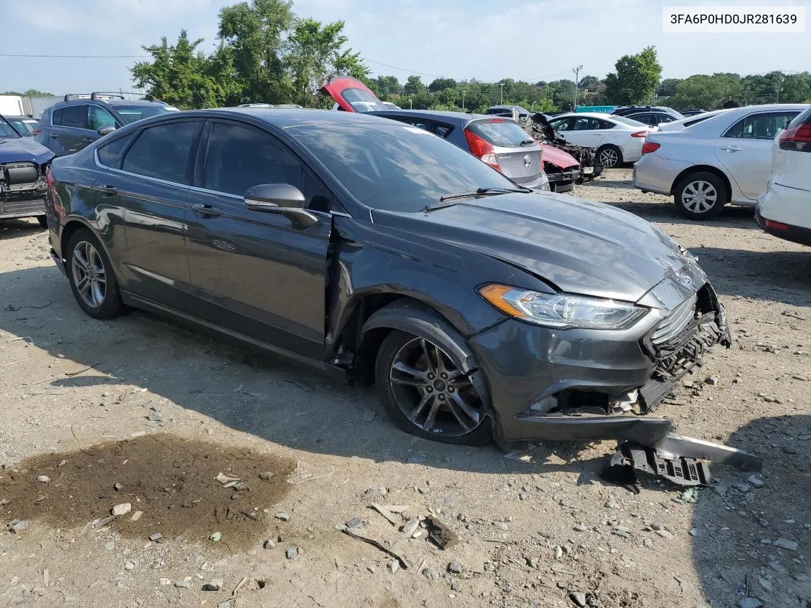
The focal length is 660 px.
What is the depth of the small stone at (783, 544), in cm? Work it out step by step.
Edge pixels: (773, 541), (797, 547)
Physical size ≈ 10.1 cm
Apparent size = √((797 − 773)² + (547 − 541)²) = 25 px
Distance = focal length × physical size ÷ apparent size = 660 × 10.1 ÷ 25 = 266.6 cm
